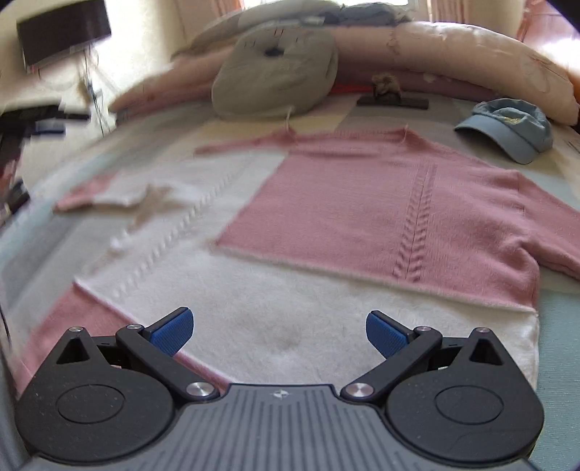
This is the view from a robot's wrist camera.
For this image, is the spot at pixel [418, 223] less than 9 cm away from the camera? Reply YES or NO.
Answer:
NO.
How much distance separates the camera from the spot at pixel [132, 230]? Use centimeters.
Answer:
The camera is 29.9 cm from the spot at pixel [132, 230].
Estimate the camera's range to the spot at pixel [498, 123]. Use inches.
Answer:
Approximately 11.6 in.
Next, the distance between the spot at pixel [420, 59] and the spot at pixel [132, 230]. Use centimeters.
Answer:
Approximately 70.7 cm.
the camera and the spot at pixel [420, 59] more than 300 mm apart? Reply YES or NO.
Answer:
YES.
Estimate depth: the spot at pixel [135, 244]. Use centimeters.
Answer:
The spot at pixel [135, 244] sits about 27.6 cm away.
